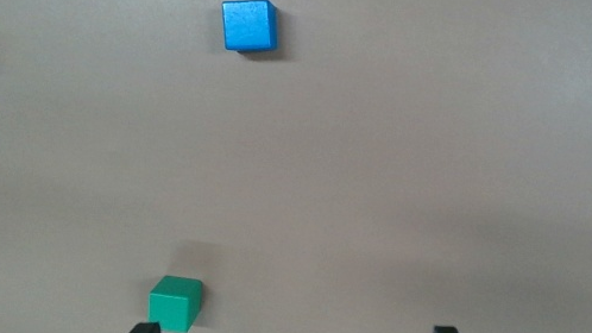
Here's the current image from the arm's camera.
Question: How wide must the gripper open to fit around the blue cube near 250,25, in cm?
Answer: Roughly 5.5 cm.

